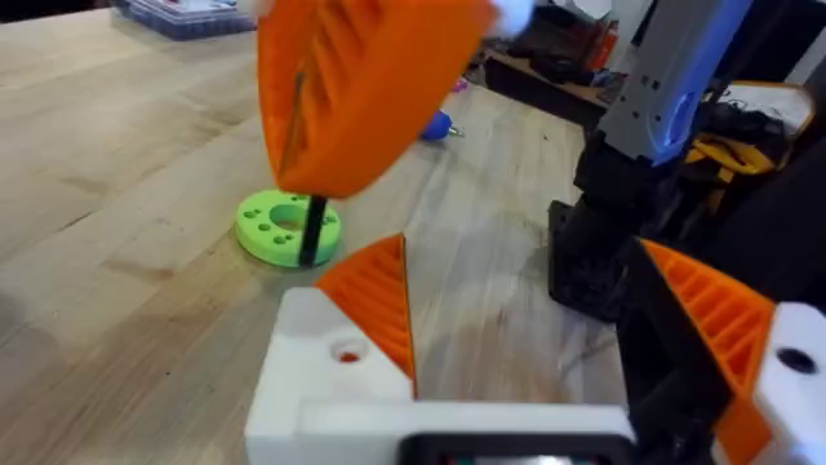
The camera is 26.4 centimeters above the table.
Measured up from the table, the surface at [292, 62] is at 22.0 centimeters.
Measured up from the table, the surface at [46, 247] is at 0.0 centimeters.
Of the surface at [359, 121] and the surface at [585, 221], the surface at [585, 221] is lower.
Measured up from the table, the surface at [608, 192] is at 10.2 centimeters.
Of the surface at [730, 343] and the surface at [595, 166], the surface at [730, 343] is higher.
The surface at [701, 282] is 21.0 centimeters above the table.
